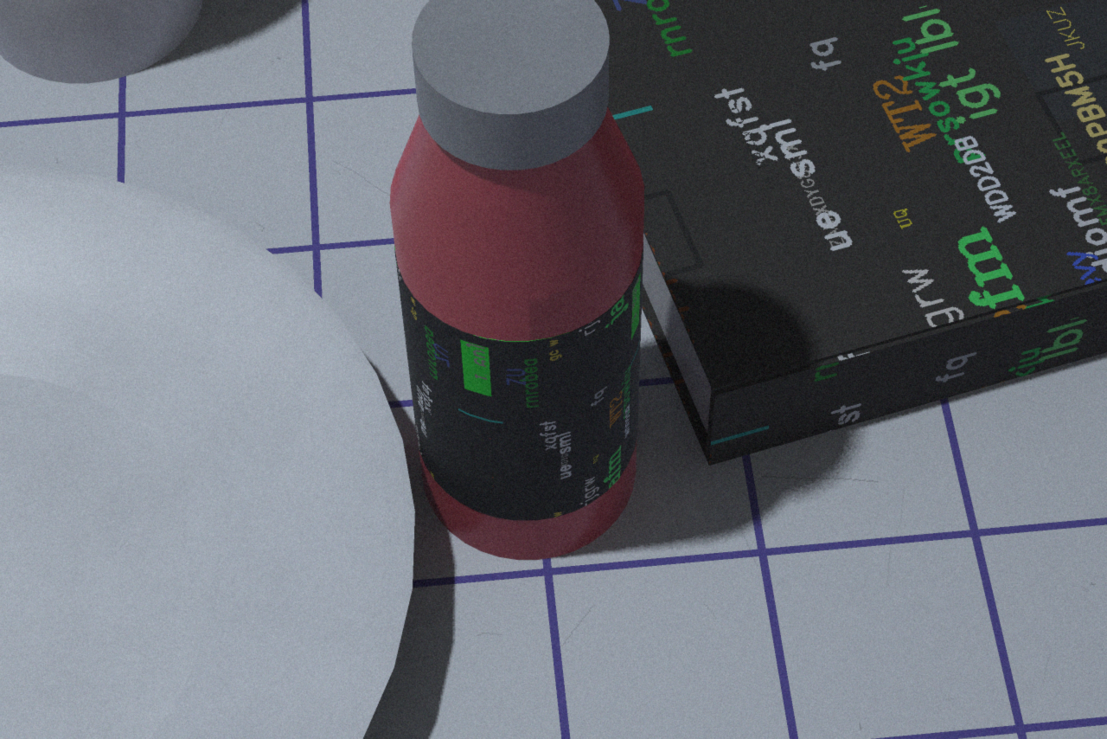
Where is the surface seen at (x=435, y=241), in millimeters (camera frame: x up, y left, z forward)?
(20, 19, 359)

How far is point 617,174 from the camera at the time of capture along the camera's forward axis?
0.36 meters

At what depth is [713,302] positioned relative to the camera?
432mm

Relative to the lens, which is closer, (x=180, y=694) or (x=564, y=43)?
(x=564, y=43)

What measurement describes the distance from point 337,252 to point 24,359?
0.224 ft

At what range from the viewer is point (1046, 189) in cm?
44.7

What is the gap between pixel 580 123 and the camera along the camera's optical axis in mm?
341

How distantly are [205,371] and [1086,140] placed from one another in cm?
18.2

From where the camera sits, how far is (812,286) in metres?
0.43

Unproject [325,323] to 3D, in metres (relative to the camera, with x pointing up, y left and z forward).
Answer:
(0.009, 0.044, 0.436)

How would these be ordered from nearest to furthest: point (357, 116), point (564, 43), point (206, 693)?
point (564, 43) → point (206, 693) → point (357, 116)

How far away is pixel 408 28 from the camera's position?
0.51m

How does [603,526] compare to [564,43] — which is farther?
[603,526]

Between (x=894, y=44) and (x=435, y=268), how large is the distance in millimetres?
149

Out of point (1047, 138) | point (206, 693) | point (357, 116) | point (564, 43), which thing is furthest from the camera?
point (357, 116)

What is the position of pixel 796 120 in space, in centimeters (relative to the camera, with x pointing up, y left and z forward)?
(5.1, -5.0, 45.8)

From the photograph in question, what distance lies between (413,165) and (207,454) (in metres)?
0.10

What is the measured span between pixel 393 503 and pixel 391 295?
0.217ft

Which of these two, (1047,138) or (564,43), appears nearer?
(564,43)

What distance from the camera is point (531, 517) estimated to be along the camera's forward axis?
1.369 feet

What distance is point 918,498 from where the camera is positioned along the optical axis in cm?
43.7

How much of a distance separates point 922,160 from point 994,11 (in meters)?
0.04

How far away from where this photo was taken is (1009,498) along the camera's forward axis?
0.44 m
